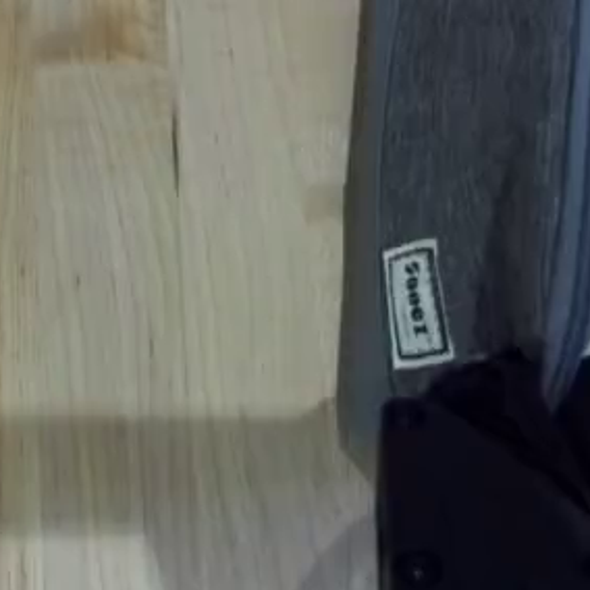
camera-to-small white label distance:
23 centimetres
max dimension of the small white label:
4 centimetres
